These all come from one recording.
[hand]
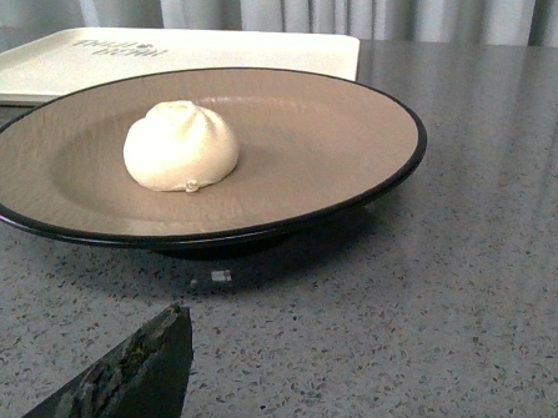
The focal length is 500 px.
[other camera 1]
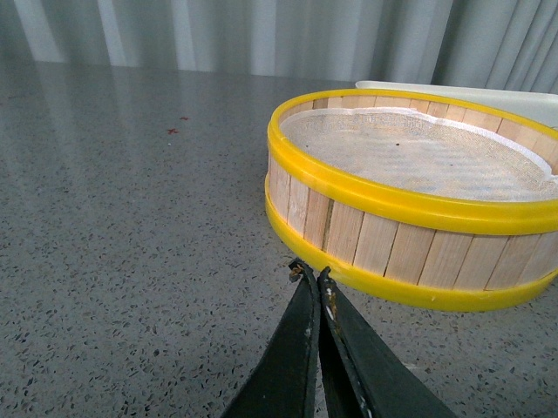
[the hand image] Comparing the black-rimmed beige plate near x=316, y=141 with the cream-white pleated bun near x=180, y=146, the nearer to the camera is the cream-white pleated bun.
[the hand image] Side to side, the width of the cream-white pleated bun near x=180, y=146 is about 57 millimeters.
